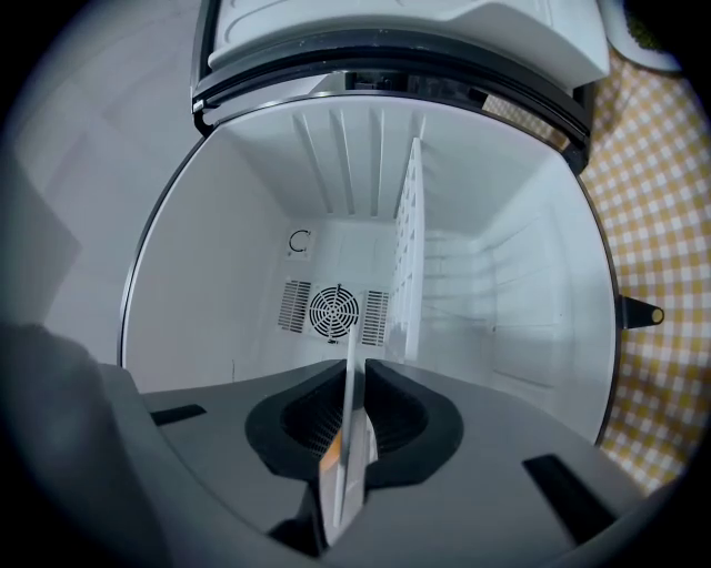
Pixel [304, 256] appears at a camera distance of 31 centimetres.
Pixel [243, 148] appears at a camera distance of 16 centimetres.
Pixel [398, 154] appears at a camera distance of 16 centimetres.
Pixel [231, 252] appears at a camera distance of 20 centimetres.
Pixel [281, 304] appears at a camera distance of 29 centimetres.
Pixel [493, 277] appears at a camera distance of 23 centimetres.
